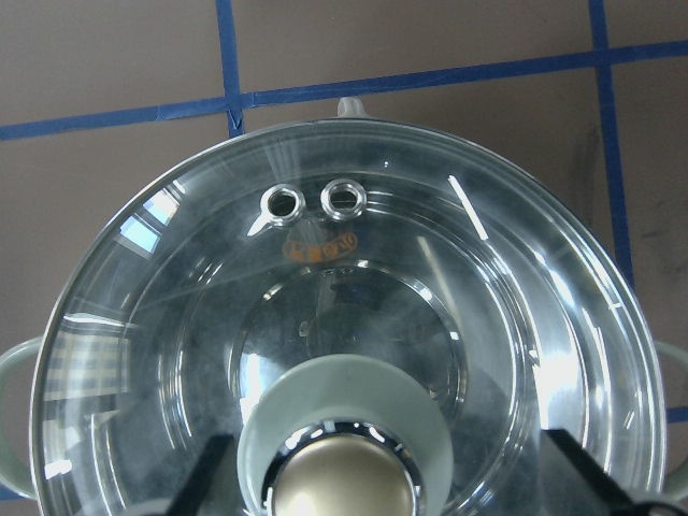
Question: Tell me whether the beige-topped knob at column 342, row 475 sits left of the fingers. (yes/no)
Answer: yes

